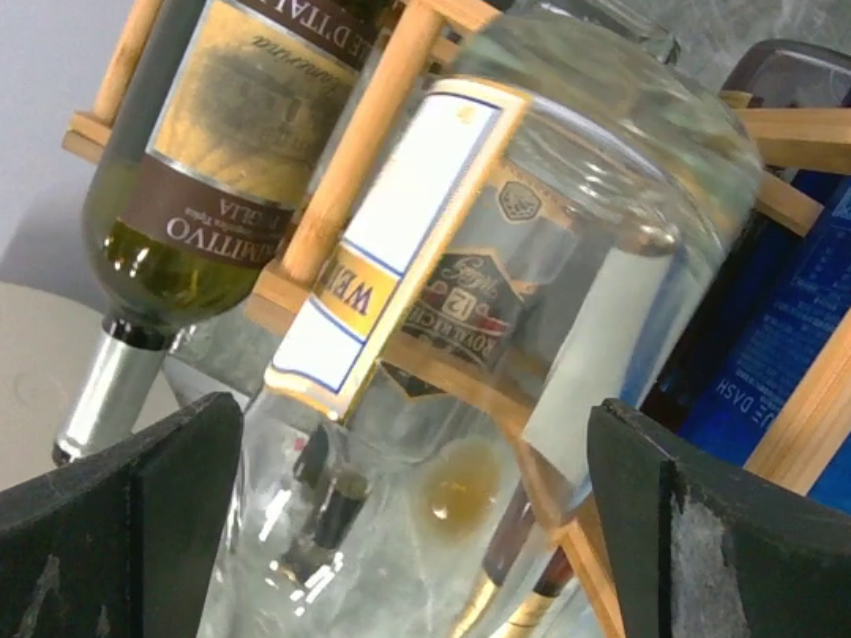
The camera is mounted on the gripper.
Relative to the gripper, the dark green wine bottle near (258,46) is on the left.
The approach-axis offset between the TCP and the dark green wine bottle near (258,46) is 0.135 meters.
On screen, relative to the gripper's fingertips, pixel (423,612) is lower.
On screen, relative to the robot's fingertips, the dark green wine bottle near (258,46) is higher.
